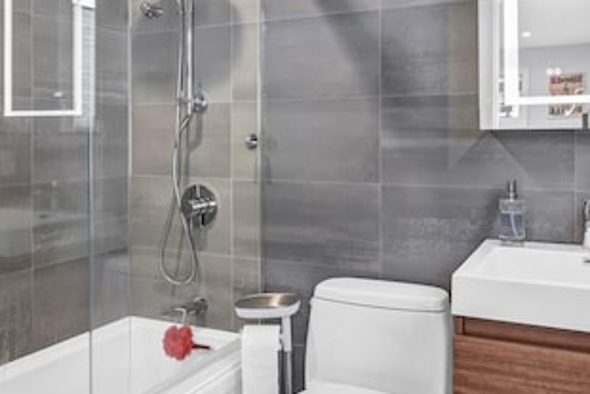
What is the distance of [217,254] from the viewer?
2138 mm

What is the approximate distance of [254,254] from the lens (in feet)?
6.88

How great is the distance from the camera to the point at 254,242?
6.87 feet

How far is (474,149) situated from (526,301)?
58 cm

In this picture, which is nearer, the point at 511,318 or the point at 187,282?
the point at 511,318

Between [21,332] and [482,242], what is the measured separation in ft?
4.55

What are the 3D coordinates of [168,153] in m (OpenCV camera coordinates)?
(-0.46, -0.17, 2.07)

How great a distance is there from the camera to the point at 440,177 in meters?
1.75

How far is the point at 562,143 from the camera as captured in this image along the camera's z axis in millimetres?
1566

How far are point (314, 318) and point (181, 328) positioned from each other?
1.48 ft

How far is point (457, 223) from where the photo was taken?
1.73 m

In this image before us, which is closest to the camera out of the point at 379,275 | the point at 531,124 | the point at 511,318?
the point at 511,318

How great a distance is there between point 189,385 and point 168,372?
9 cm

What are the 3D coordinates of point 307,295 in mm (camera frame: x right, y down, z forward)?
(55, 349, 2014)

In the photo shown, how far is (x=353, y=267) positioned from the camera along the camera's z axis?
75.4 inches

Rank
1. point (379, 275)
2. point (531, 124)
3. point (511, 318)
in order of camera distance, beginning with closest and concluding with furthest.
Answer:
point (511, 318) → point (531, 124) → point (379, 275)

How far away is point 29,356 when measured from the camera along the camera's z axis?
166 centimetres

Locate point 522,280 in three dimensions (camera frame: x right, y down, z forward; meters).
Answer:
(0.55, 0.20, 1.28)

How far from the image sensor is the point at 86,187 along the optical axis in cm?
154

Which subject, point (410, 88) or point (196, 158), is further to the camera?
point (196, 158)

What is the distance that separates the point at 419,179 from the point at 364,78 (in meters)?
0.40

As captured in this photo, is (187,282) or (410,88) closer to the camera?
(410,88)

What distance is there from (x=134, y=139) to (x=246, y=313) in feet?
2.27
